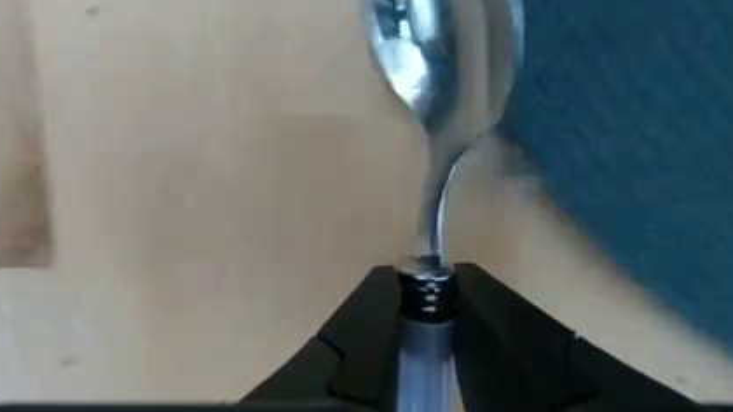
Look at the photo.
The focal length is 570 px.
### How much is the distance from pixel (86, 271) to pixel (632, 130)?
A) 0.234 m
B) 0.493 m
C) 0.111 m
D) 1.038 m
C

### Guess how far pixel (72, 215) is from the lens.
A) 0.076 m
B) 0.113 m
B

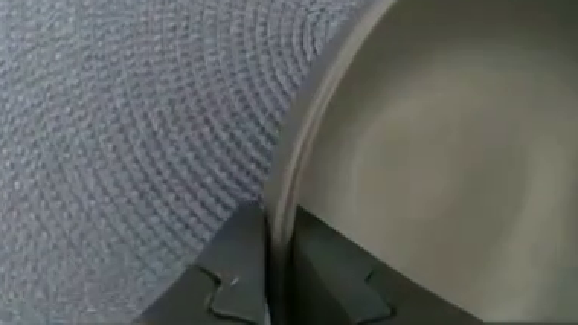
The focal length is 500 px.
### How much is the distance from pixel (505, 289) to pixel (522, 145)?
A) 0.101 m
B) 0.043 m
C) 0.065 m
B

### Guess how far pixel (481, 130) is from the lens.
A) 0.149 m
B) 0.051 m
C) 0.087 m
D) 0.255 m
A

